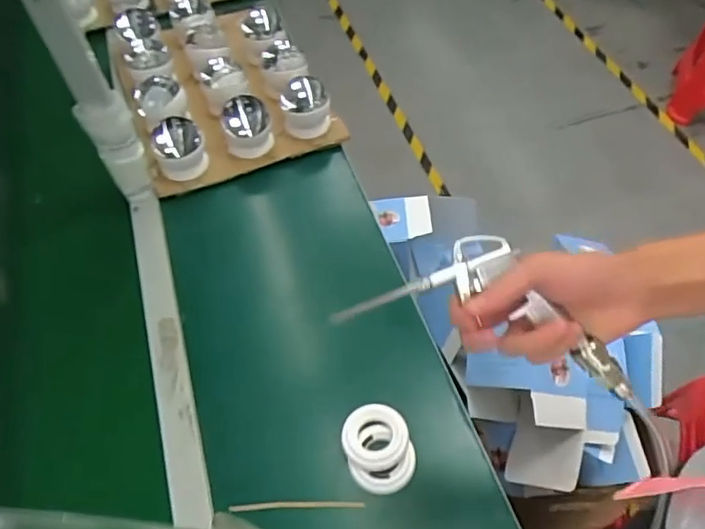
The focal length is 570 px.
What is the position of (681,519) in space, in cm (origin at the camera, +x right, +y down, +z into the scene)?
(22.8, 17.7, 39.4)

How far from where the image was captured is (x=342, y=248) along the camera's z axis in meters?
1.03

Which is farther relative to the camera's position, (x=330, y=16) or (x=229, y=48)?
(x=330, y=16)

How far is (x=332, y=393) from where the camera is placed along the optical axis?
1.04 metres

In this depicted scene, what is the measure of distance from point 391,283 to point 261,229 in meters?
0.27

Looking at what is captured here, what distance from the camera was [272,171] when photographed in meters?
0.93

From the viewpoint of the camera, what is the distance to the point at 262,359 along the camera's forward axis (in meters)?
1.02

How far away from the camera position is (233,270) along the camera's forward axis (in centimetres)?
98.2

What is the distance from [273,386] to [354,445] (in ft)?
1.38

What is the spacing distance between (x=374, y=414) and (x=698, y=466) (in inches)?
12.92

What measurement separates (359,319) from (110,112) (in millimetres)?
540

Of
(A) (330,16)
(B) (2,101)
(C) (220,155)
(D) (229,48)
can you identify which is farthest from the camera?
(A) (330,16)

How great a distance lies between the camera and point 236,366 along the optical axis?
1.00 m

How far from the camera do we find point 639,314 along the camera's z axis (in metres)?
0.40

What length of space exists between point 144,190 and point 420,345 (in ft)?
1.80

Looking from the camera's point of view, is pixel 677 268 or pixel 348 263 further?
pixel 348 263

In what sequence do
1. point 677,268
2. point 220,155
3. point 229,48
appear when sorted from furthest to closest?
1. point 229,48
2. point 220,155
3. point 677,268

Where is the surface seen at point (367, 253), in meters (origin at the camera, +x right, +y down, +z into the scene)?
(0.027, -0.021, 1.040)

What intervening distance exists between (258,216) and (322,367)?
300 millimetres

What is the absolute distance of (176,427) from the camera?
672mm

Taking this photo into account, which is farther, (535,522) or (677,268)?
(535,522)

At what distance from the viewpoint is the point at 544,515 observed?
93.7cm

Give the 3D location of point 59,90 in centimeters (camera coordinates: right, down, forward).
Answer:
(-41.5, -24.7, 80.6)
